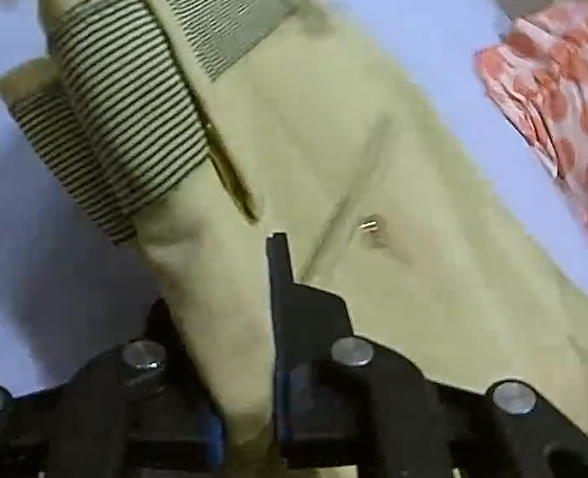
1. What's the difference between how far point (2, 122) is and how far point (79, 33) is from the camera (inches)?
about 2.1 inches
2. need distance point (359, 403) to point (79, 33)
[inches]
about 2.7 inches
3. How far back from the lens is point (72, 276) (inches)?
about 4.9 inches
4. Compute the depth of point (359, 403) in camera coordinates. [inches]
about 3.0 inches
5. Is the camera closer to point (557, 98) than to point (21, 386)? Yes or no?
no
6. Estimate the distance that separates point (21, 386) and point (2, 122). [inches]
about 2.7 inches
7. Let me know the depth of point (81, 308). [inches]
about 4.9 inches
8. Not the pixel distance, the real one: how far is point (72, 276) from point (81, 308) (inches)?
about 0.3 inches
